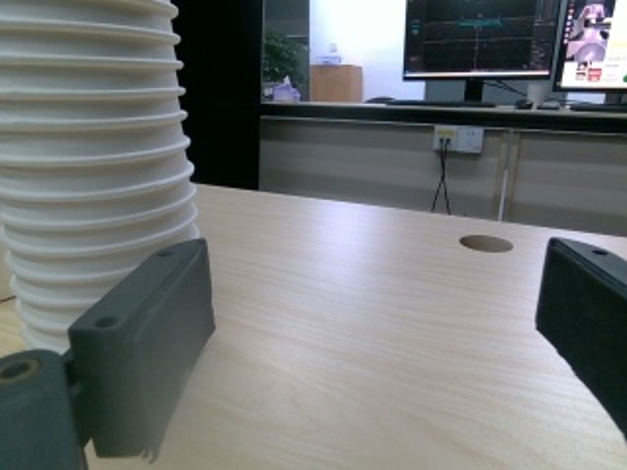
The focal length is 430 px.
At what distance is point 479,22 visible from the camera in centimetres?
169.8

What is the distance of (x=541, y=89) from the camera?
163.3cm

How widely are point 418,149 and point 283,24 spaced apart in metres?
3.916

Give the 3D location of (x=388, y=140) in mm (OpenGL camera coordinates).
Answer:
(294, 366, -1629)

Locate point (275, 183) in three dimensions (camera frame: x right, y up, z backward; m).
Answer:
(-0.164, 0.230, -1.901)

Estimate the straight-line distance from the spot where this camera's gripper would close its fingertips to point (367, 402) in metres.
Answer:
0.113

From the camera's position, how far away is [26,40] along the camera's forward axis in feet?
0.509

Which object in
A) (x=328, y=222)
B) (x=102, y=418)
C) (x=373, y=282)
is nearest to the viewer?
(x=102, y=418)

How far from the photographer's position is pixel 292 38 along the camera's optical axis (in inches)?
188.54

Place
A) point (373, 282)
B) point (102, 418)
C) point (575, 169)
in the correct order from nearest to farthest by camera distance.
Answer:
point (102, 418), point (373, 282), point (575, 169)

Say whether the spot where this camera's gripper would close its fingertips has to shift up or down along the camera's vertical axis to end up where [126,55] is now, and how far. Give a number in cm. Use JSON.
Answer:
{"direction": "up", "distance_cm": 7.6}

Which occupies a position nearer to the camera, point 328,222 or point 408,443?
point 408,443

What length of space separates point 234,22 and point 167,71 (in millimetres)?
1366

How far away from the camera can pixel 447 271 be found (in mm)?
343

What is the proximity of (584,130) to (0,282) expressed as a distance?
153.3cm

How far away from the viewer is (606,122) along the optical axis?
1.283 m

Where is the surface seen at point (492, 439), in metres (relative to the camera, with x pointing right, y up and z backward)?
(0.076, -0.087, -0.175)

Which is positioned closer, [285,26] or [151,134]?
[151,134]

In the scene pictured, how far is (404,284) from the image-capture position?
1.047 ft

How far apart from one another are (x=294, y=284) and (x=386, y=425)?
0.499ft

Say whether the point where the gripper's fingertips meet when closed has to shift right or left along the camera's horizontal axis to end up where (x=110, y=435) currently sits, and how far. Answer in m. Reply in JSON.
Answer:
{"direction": "left", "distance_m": 0.049}

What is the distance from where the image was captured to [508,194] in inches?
58.70

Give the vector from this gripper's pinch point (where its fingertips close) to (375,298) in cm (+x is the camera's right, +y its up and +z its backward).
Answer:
(2.8, -3.8, -18.5)

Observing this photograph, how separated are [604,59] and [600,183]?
0.517m

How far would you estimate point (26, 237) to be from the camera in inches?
7.18

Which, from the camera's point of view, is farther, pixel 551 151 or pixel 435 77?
pixel 435 77

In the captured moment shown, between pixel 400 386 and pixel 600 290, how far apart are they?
0.483 ft
